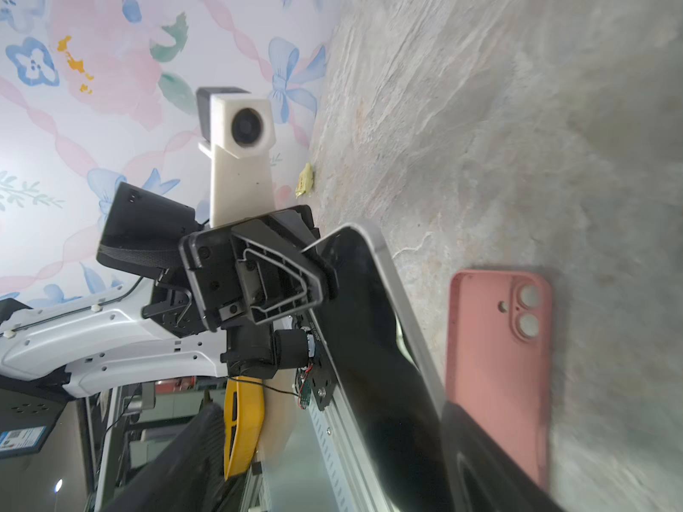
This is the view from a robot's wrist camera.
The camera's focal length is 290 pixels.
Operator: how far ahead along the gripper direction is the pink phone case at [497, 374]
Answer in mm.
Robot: 85 millimetres
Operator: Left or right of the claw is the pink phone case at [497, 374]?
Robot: right
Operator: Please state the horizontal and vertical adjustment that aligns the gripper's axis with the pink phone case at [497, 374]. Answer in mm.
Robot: 121 millimetres right, then 76 millimetres down
